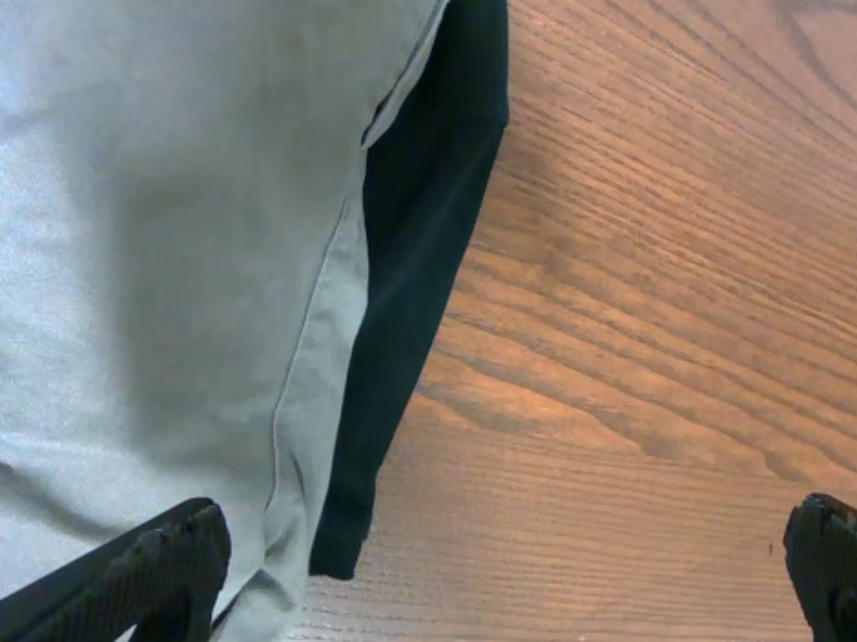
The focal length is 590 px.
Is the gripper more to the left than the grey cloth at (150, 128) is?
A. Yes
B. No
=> B
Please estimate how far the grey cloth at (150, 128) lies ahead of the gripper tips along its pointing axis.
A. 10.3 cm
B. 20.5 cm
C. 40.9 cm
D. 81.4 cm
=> A
